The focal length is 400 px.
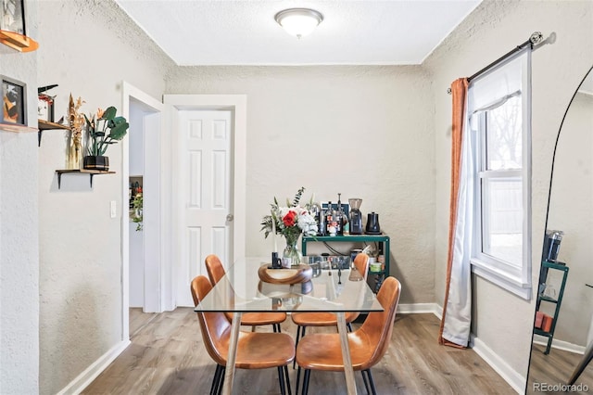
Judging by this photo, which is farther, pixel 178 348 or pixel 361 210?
pixel 361 210

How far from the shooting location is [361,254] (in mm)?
2848

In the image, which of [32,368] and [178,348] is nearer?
[32,368]

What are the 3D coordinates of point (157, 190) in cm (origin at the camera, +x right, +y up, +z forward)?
(-135, 7, 391)

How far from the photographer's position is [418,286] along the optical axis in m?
4.09

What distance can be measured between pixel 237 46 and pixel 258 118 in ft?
2.52

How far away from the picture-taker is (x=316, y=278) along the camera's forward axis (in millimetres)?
2416

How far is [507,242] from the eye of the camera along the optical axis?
2.91 metres

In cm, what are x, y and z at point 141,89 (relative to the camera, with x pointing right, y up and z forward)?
(-135, 94, 348)

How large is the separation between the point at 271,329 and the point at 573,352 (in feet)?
7.78

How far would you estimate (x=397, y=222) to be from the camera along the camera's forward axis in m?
4.08

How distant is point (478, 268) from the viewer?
305 centimetres

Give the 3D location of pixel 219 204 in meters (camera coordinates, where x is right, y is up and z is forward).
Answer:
(-0.81, -0.07, 4.18)

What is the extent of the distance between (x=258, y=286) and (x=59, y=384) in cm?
127

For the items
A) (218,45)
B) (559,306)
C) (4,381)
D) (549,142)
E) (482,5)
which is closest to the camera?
(4,381)

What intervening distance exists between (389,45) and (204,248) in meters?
2.66

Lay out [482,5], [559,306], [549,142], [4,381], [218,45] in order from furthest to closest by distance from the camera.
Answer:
[218,45]
[482,5]
[549,142]
[559,306]
[4,381]

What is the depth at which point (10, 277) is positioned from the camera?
1359 mm

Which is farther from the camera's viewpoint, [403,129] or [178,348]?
[403,129]

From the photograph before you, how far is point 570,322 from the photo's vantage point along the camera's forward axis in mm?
1790

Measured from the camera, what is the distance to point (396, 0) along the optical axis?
8.68ft

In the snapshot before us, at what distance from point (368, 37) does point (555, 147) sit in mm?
1801

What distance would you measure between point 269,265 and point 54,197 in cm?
128
